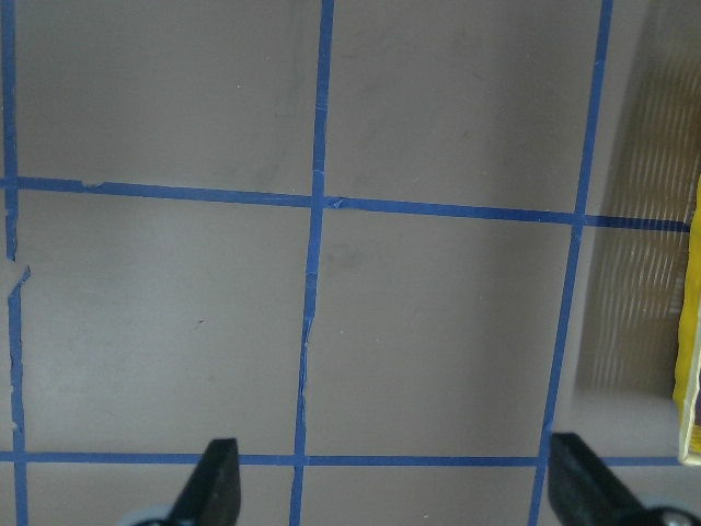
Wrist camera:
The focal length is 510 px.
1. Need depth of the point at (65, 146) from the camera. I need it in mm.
The point at (65, 146) sits about 402 millimetres away.
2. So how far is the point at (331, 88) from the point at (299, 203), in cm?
roughly 9.8 centimetres
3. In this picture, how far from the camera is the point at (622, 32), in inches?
17.1 inches from the camera.
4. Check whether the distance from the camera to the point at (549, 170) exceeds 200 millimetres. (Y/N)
Y
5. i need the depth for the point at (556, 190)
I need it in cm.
Roughly 45.3 centimetres.
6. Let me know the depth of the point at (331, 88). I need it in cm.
The point at (331, 88) sits about 41.7 centimetres away.
